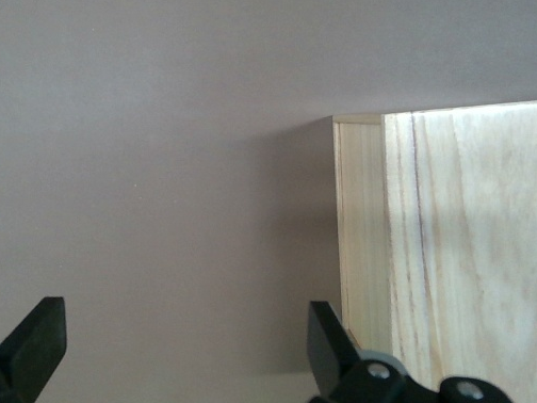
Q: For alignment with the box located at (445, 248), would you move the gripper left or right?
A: Easy: right.
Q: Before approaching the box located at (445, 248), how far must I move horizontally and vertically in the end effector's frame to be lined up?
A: Shift 25.2 cm right and 4.4 cm down.
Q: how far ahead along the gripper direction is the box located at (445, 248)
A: Approximately 25.9 cm.
